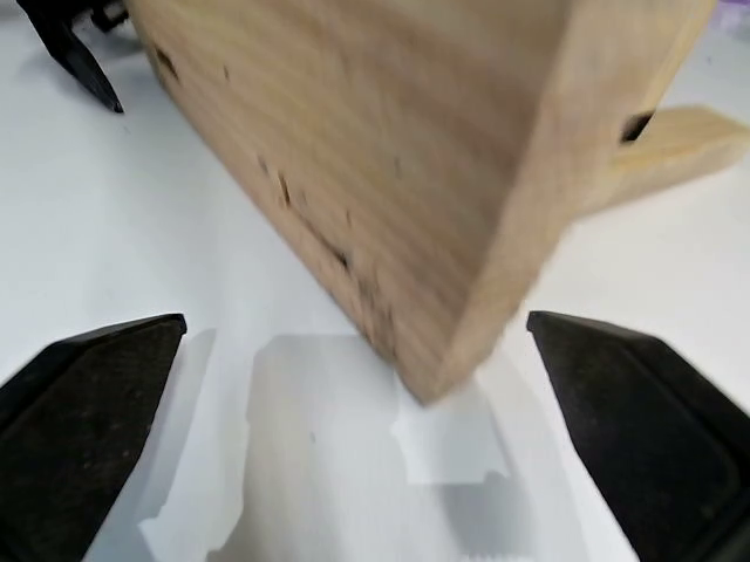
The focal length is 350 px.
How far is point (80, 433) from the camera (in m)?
0.064
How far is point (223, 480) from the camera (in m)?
0.101
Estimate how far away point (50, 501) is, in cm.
5.7
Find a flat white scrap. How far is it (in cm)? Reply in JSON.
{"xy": [444, 451], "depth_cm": 10.9}
